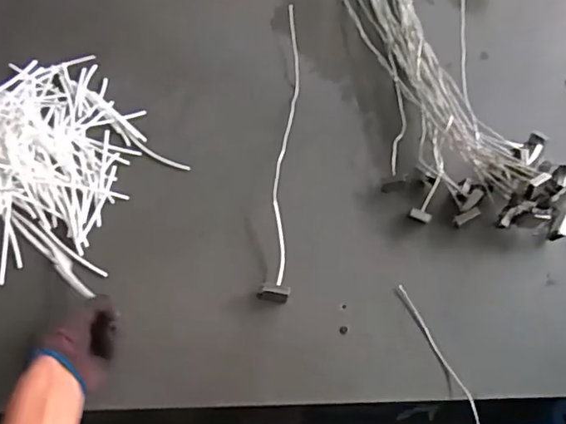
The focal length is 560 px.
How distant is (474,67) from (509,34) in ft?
0.851

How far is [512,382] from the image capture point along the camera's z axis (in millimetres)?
703

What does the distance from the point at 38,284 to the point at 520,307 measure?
616 mm

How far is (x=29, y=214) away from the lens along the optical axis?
2.343 ft

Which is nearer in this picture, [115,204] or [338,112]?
[115,204]

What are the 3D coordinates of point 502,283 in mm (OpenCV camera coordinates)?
(288, 94, 761)

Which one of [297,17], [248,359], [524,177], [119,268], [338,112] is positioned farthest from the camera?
[297,17]

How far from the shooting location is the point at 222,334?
649 millimetres

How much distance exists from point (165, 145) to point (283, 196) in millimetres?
195

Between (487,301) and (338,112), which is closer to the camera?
(487,301)

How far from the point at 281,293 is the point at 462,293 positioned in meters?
0.239

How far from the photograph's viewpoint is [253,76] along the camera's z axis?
3.024 ft

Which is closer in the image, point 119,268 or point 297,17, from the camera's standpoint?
point 119,268

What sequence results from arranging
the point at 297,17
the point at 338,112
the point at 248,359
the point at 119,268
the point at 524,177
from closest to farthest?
the point at 248,359
the point at 119,268
the point at 524,177
the point at 338,112
the point at 297,17

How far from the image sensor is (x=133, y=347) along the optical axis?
606mm

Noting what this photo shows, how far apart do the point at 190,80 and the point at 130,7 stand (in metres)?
0.211

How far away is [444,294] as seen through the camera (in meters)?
0.732

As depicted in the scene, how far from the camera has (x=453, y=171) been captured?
81.9 cm

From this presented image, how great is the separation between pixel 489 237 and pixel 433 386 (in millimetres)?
236

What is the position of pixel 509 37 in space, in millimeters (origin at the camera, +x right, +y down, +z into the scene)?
(444, -342, 1170)

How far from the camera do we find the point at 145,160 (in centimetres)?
79.7

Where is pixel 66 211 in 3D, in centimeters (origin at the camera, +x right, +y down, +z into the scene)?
(-28.5, -0.1, 72.5)

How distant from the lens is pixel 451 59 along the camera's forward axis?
0.972 meters
